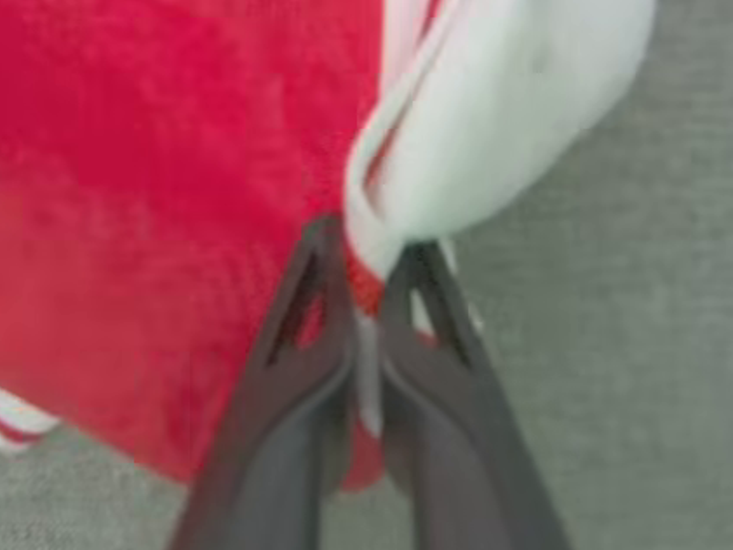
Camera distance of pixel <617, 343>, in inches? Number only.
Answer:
5.4
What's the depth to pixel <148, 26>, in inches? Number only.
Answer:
5.0
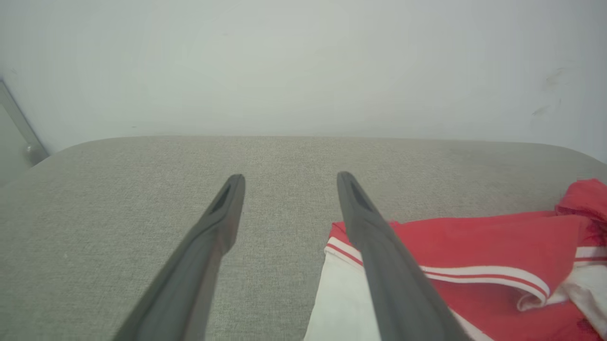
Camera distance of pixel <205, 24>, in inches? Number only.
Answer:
18.8
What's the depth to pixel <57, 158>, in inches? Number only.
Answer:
14.2
